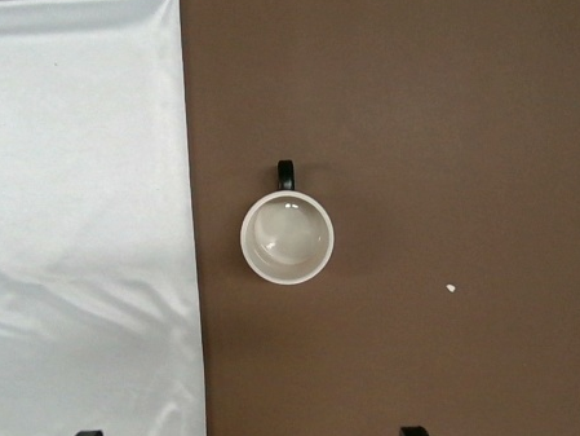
Input: Is the gap between the camera and the surface at [567, 366] smaller than 40 cm? Format: JSON
Output: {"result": false}
Input: Quick one: depth of the surface at [266, 295]? I need it in centimetres. Format: JSON
Output: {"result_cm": 60.0}
Input: What's the 3D distance the cloth at pixel [26, 201] to the mug at pixel [287, 238]? I need it in centimetres. Format: JSON
Output: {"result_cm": 31.8}
Input: Depth estimate for the cloth at pixel [26, 201], please. I need it in centimetres. Format: JSON
Output: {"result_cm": 60.1}
Input: Range to the mug at pixel [287, 238]? I need it in centimetres. Format: JSON
Output: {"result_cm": 59.2}
Input: Is the surface at [256, 206] farther from the camera than the surface at [196, 408], or is it the other way around? Format: JSON
Output: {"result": "surface at [196, 408]"}
Input: How far off is the surface at [507, 13] from whoever took this picture? I need it in centimetres. Format: JSON
Output: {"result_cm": 56.6}
Input: In this picture, how far from the camera is the surface at [579, 152]? I need it in centimetres. Format: JSON
Output: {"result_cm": 57.3}
